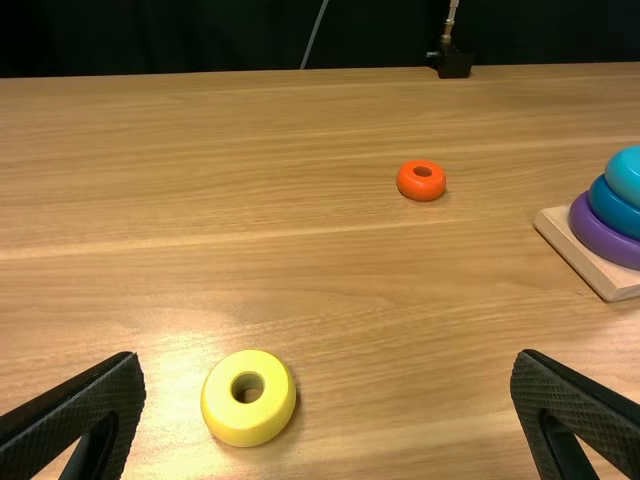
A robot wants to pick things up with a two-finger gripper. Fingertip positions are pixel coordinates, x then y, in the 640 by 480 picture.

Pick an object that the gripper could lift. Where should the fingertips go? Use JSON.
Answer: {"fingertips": [[183, 426], [313, 383]]}

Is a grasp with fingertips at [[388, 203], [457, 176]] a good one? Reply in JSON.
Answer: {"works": true}

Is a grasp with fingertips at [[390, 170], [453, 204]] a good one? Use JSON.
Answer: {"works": true}

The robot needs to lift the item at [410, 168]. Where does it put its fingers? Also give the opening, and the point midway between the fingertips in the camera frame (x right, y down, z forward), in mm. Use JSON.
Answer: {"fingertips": [[383, 179], [456, 193]], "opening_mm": 66, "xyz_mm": [87, -47, 354]}

